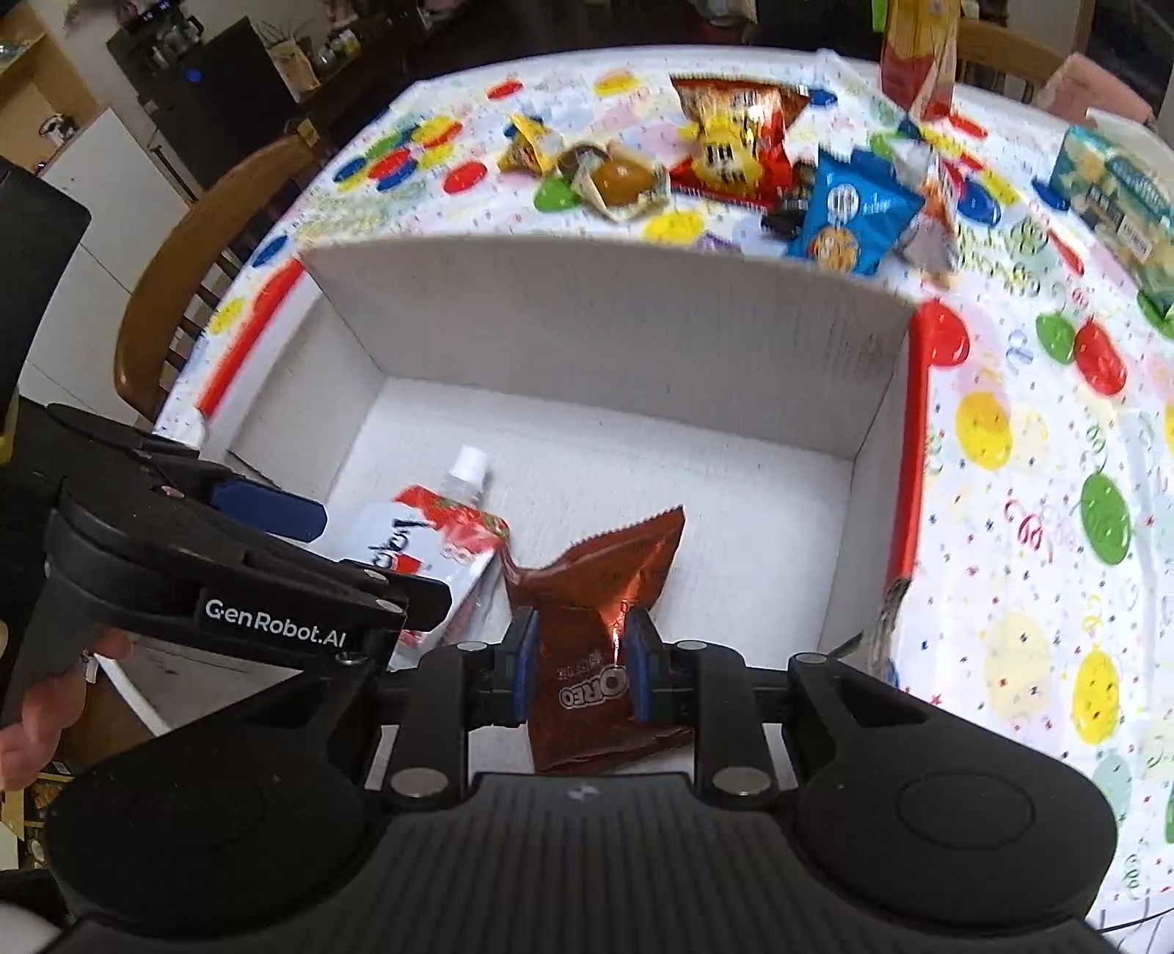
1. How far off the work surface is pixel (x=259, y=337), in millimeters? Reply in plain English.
Relative to the work surface, the height of pixel (x=259, y=337) is 98 millimetres.
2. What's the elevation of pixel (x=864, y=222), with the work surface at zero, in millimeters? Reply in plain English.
Pixel (x=864, y=222) is 46 millimetres above the work surface.
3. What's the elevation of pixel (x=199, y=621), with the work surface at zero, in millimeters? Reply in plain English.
Pixel (x=199, y=621) is 163 millimetres above the work surface.
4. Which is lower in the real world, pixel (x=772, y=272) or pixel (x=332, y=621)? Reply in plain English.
The one that's lower is pixel (x=772, y=272).
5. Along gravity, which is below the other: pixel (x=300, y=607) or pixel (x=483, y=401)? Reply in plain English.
The one that's lower is pixel (x=483, y=401).
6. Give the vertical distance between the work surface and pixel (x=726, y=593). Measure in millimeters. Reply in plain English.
Pixel (x=726, y=593) is 0 millimetres above the work surface.
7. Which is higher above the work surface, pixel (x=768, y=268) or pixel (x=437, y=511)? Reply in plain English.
Of pixel (x=768, y=268) and pixel (x=437, y=511), pixel (x=768, y=268) is higher.
